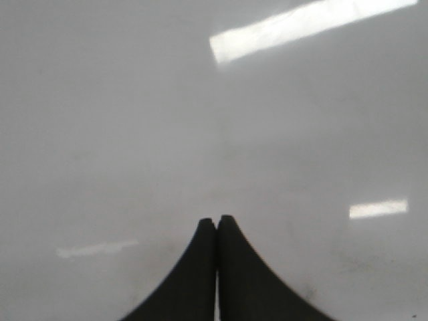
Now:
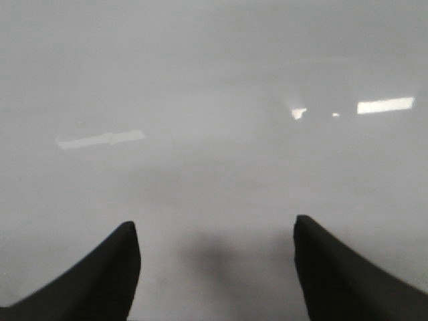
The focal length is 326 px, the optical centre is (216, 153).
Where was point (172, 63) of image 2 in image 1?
[152, 111]
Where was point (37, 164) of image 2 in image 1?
[36, 202]
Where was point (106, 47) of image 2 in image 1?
[105, 104]
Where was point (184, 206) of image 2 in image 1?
[158, 224]
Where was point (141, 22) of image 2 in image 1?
[131, 85]
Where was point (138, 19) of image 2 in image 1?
[129, 83]
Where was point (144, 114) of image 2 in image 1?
[129, 149]
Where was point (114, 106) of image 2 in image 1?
[106, 146]
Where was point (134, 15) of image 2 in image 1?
[127, 81]
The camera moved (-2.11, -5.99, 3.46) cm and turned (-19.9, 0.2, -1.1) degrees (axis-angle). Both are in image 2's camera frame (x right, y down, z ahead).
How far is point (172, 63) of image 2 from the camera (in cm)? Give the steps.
Match in image 1: (152, 111)
Lens distortion: small
Without the rotation = (152, 111) rotated by (19.9, -0.2, 1.1) degrees = (145, -16)
Shift in y = -16 - 63 = -79 px
Pixels from centre = -16 - 153 = -169 px
Depth = (focal length × move down - pixels from centre × move ahead) / shift = (326 × (-5.99) - (-169) × 3.46) / (-79) = (-1952.74 - (-584.74)) / (-79) = -1368 / (-79) = 17.3 cm
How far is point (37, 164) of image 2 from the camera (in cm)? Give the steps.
Match in image 1: (36, 202)
Lens distortion: small
Without the rotation = (36, 202) rotated by (19.9, -0.2, 1.1) degrees = (33, 84)
Shift in y = 84 - 164 = -80 px
Pixels from centre = 84 - 153 = -69 px
Depth = (focal length × move down - pixels from centre × move ahead) / shift = (326 × (-5.99) - (-69) × 3.46) / (-80) = (-1952.74 - (-238.74)) / (-80) = -1714 / (-80) = 21.4 cm
